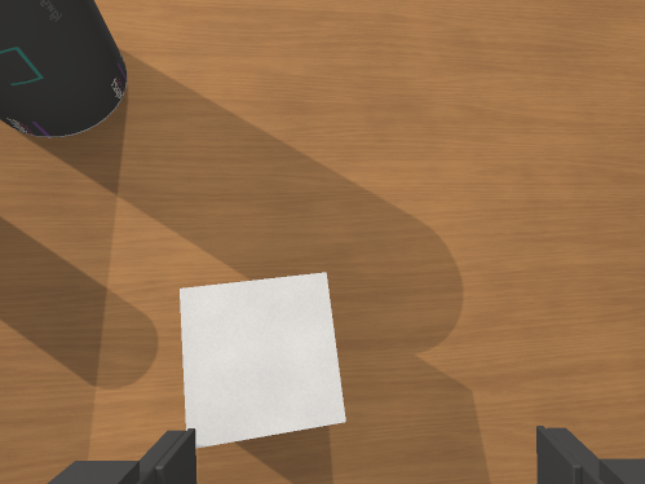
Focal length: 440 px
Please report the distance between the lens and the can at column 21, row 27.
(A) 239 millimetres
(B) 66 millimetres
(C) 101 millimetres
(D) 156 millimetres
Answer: (D)
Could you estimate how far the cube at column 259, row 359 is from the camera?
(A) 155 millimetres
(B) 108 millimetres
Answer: (A)
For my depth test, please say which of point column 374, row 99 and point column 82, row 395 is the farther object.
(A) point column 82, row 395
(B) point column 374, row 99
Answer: (B)
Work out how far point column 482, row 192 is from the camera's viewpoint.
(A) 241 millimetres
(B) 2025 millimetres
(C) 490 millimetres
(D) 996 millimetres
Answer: (A)
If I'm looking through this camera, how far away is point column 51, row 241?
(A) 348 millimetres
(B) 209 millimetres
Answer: (B)
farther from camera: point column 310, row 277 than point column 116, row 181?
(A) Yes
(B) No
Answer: (B)
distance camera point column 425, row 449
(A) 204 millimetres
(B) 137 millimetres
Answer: (A)
